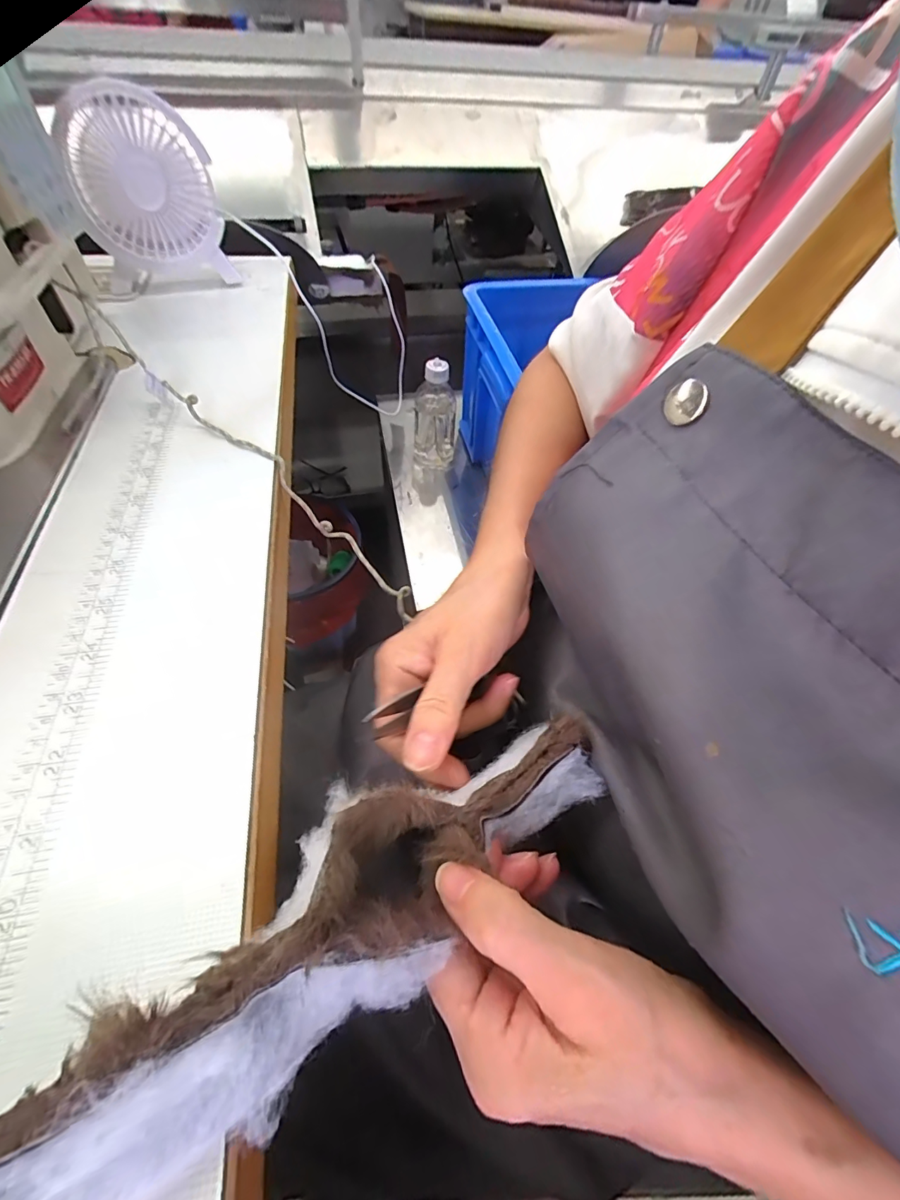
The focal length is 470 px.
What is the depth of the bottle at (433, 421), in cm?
68.2
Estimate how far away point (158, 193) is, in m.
0.350
